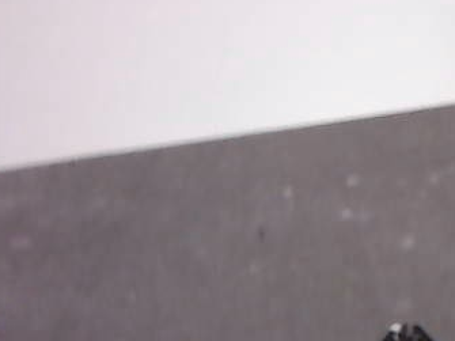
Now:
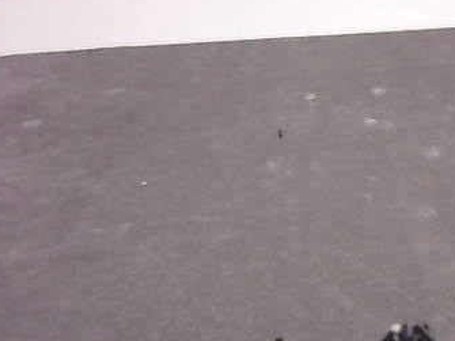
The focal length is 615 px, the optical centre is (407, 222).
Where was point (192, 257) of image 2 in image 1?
out of view
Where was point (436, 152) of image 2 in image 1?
[411, 241]
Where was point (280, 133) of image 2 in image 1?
[261, 234]
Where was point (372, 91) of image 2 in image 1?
[347, 182]
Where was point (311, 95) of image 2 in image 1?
[289, 191]
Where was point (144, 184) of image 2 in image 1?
[133, 298]
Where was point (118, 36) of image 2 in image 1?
[101, 144]
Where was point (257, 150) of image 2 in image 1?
[240, 253]
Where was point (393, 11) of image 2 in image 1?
[362, 99]
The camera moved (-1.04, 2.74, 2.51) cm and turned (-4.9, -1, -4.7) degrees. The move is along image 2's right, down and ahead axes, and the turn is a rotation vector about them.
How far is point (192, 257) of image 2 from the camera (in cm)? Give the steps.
Match in image 1: out of view, so can't triangulate
Depth ≈ 35.7 cm
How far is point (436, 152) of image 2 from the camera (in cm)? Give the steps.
Match in image 1: (411, 241)
Lens distortion: small
Corrected for the turn = (411, 241) rotated by (4.9, 1, 4.7) degrees = (422, 189)
Shift in y = 189 - 152 = 37 px
Pixels from centre = 189 - 222 = -33 px
Depth = (focal length · move down - pixels from centre · move ahead) / shift = (615 · 2.74 - (-33) · 2.51) / 37 = (1685.1 - (-82.83)) / 37 = 1767.93 / 37 = 47.8 cm
